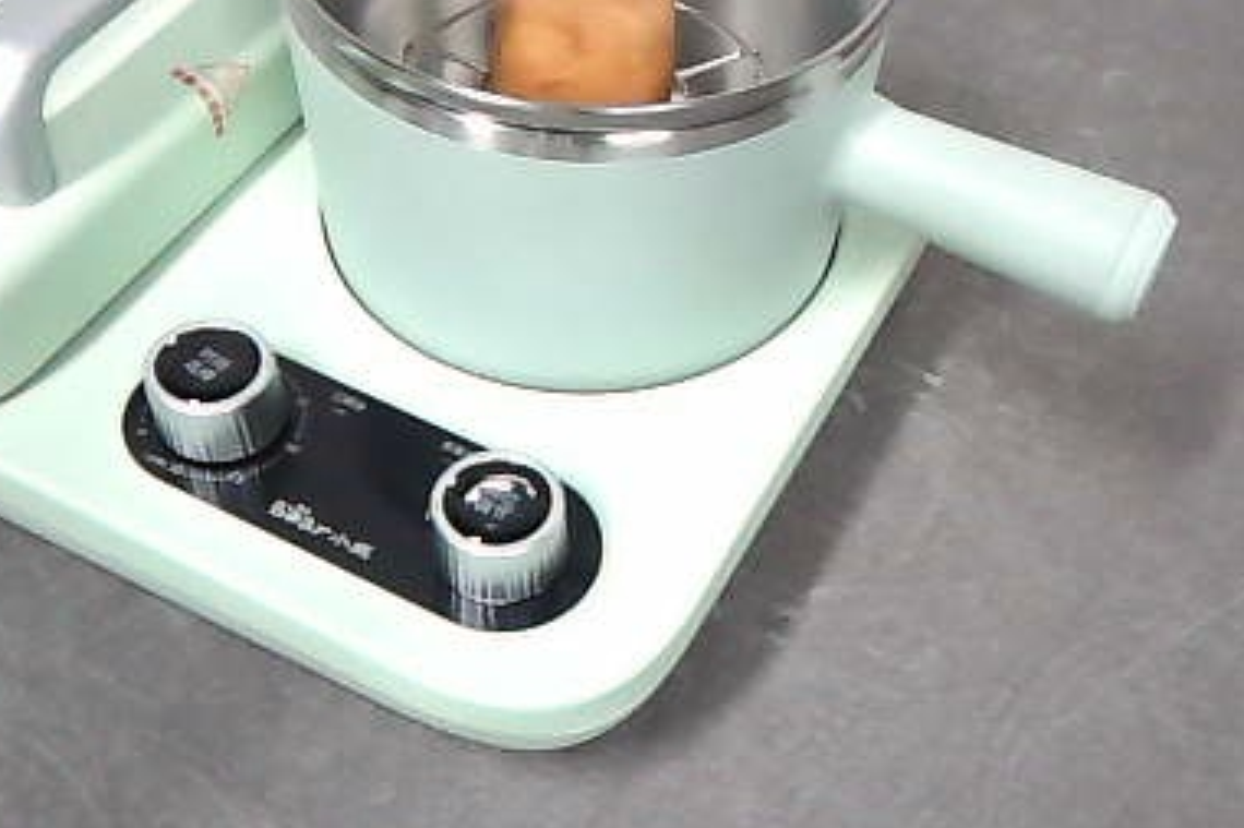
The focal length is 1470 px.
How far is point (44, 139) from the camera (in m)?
0.378
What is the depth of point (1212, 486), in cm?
46.0
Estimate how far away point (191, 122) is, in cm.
41.2
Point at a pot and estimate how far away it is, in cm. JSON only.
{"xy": [584, 247], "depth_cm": 35.5}
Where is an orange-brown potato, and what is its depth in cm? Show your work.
Location: (584, 14)
Endpoints: (495, 0), (672, 8)
Size in pixels = sqrt((672 - 495)^2 + (8 - 0)^2) = 177 px
Physical size: about 4.5 cm
Distance from the camera = focal length * physical size / size in pixels = 1470 * 4.5 / 177 = 37.4 cm
